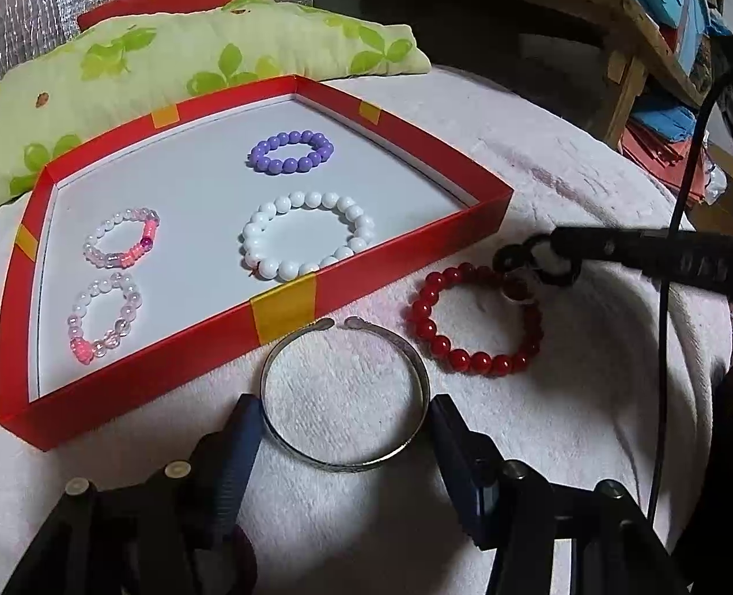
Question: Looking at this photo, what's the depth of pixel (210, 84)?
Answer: roughly 316 millimeters

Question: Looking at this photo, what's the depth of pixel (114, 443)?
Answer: roughly 103 millimeters

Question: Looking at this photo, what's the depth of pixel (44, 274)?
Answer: roughly 150 millimeters

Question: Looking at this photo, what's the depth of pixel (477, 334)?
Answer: roughly 150 millimeters

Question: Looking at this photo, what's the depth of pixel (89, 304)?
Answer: roughly 139 millimeters

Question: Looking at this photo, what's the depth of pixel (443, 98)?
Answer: roughly 392 millimeters

